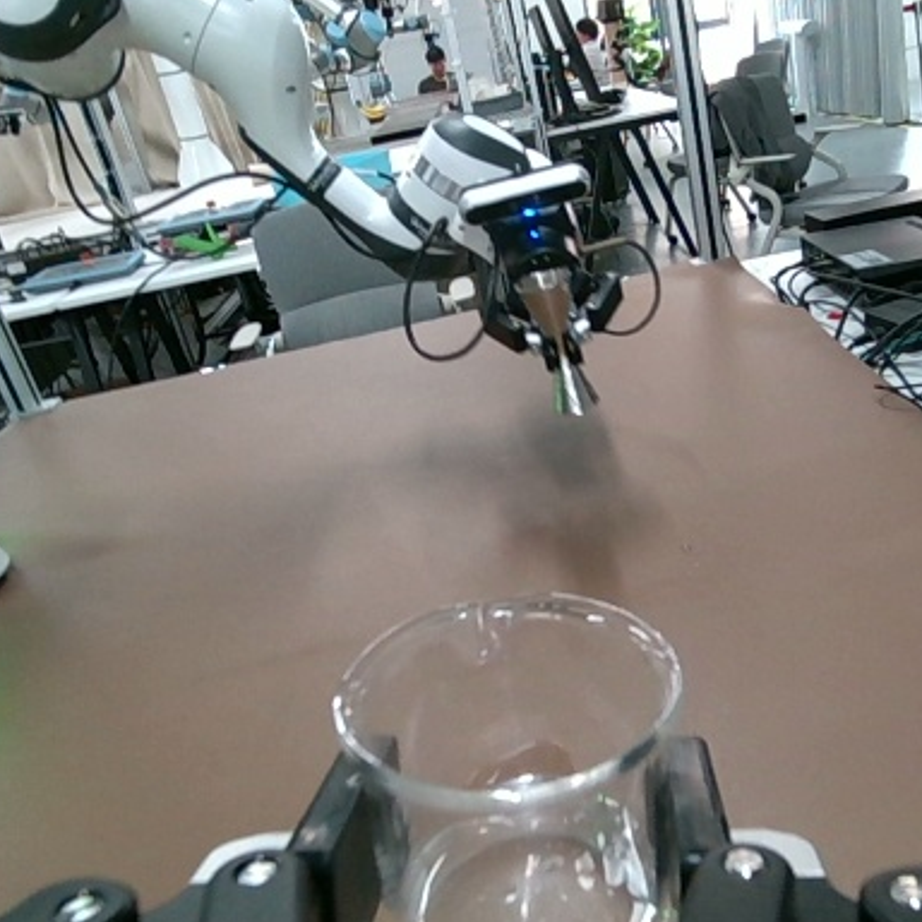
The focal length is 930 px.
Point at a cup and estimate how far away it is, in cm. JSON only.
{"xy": [500, 723], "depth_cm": 16.3}
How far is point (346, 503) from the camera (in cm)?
97.0
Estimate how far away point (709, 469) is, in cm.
89.0
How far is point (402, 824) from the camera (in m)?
0.13
